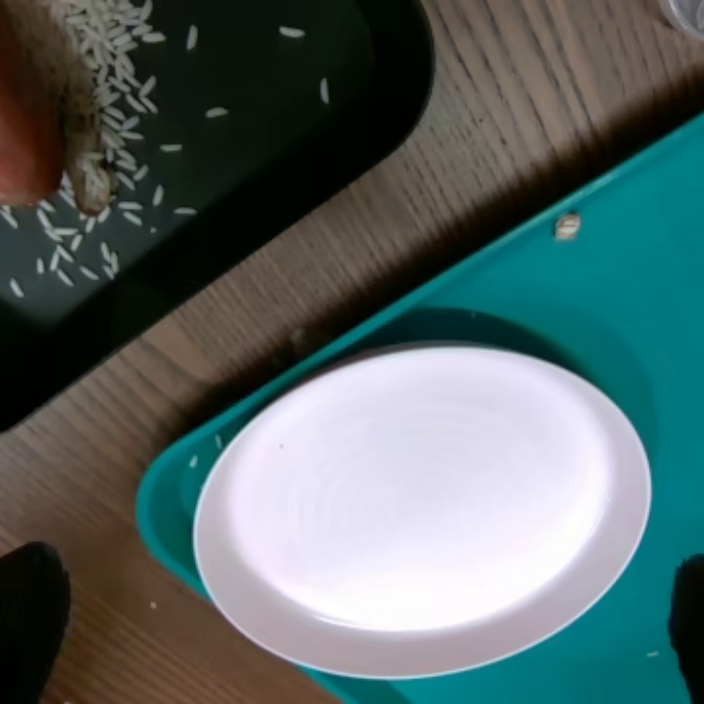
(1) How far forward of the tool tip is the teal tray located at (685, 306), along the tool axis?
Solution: 0.154 m forward.
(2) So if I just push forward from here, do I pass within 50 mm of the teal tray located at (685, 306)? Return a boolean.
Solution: false
